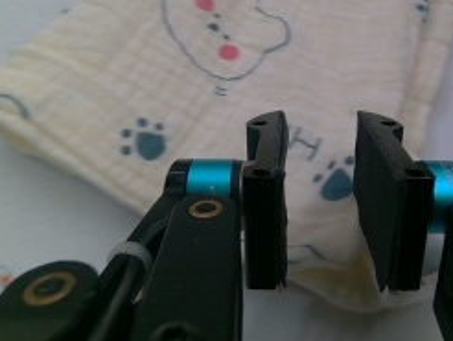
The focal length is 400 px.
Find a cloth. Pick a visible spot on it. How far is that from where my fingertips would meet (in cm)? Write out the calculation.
Where the fingertips would meet: at (316, 153), depth ~ 11.4 cm
Cloth: at (275, 8), depth ~ 18.6 cm
Forward = object depth - fingertip depth = 18.6 - 11.4 = 7.2 cm
Right of the fingertips ~ -1.3 cm
Down from the fingertips ~ -6.3 cm
Total distance = sqrt(forward**2 + right**2 + down**2) = sqrt(7.2**2 + (-1.3)**2 + (-6.3)**2) = 9.7 cm
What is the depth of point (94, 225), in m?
0.126
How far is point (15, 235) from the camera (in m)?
0.124
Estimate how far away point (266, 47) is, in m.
0.172
